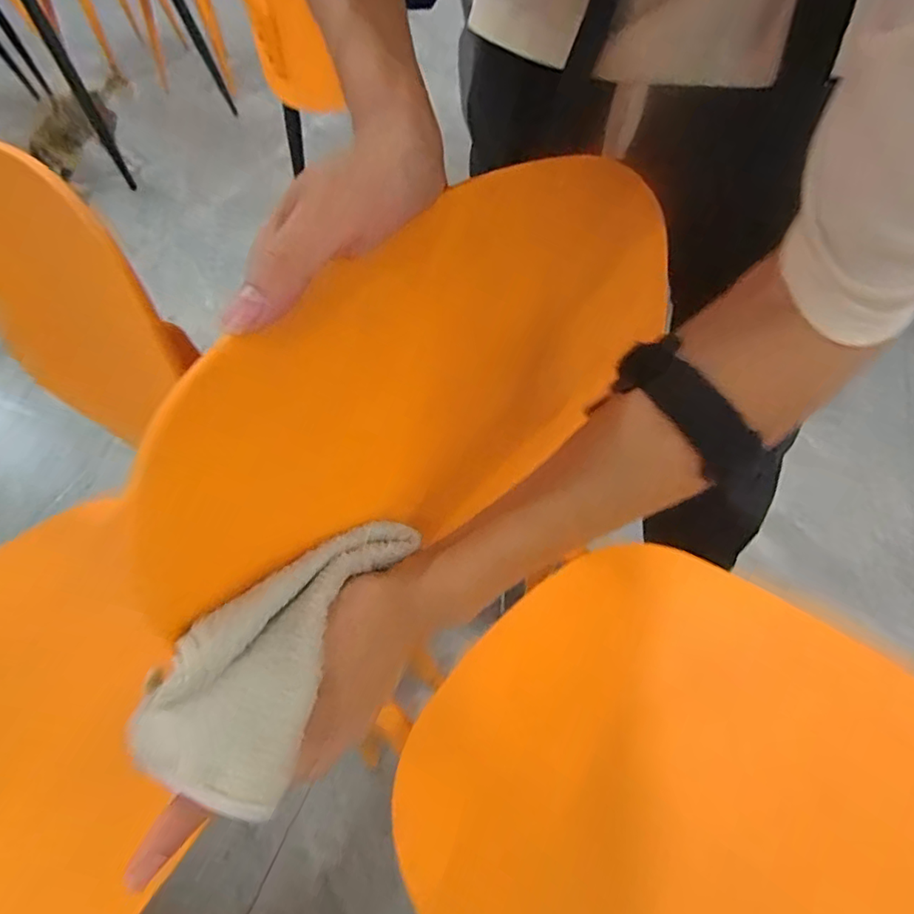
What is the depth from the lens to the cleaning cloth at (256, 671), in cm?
23.9
